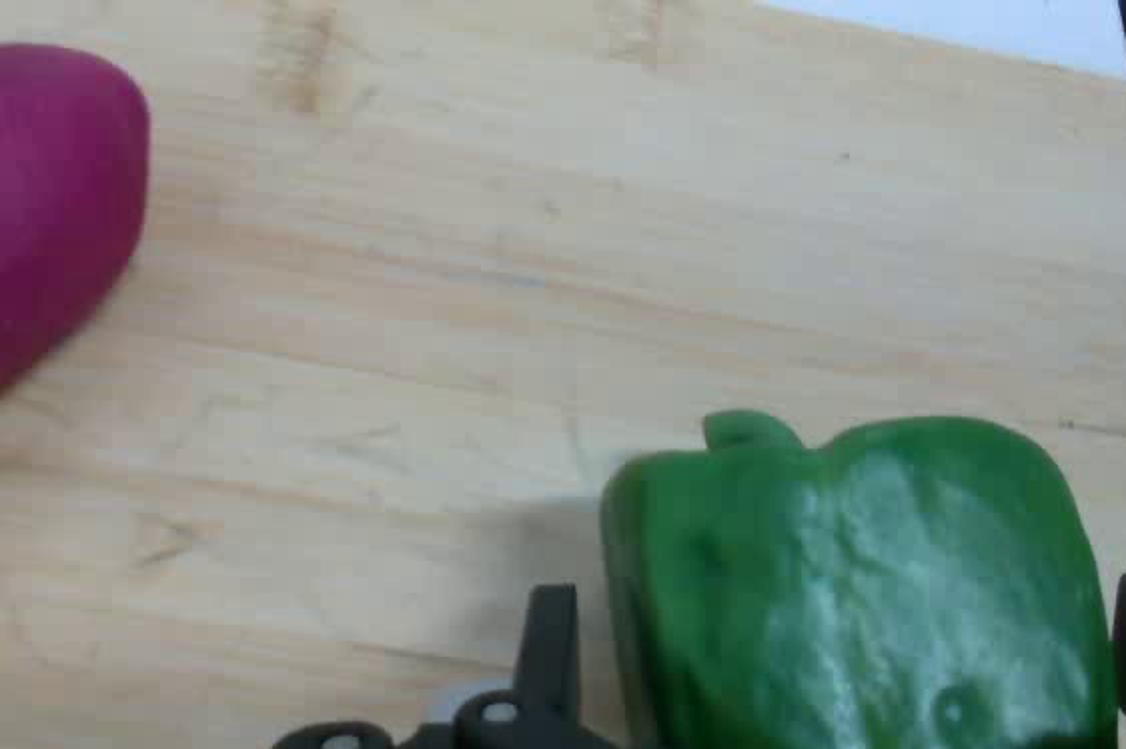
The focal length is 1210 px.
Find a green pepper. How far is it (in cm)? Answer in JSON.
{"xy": [862, 619], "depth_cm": 15.7}
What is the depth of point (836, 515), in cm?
16.3
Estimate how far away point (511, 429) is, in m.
0.216
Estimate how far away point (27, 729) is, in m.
0.193
